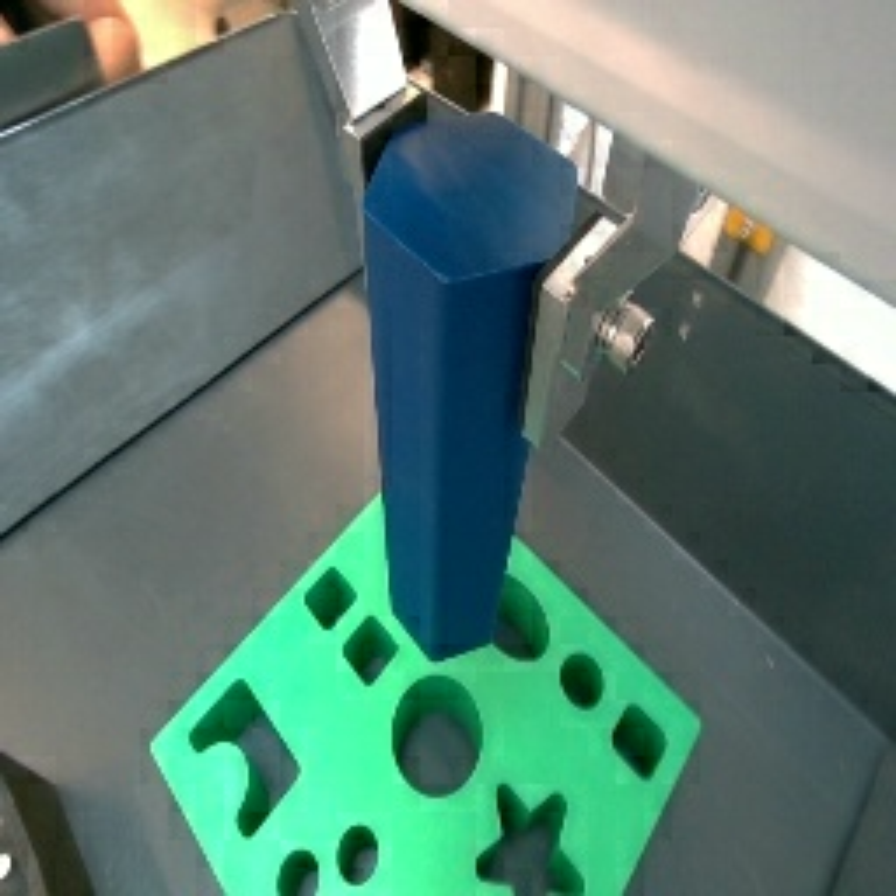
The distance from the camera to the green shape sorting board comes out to 13.6 inches.
